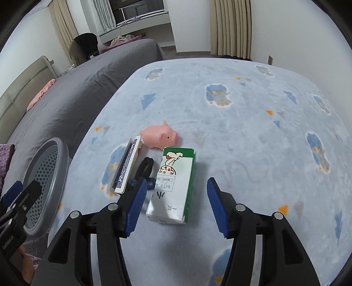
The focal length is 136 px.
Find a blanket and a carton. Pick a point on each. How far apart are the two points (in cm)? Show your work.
Blanket: at (242, 121), depth ~ 19.8 cm
Carton: at (174, 187), depth ~ 12.7 cm
Gap across the image ~ 13.7 cm
Depth gap = 19.8 - 12.7 = 7.1 cm
Distance = sqrt(gap across the image**2 + depth gap**2) = sqrt(13.7**2 + 7.1**2) = 15.4 cm
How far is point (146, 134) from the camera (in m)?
0.181
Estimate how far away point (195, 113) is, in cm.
22.3
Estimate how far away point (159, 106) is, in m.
0.250
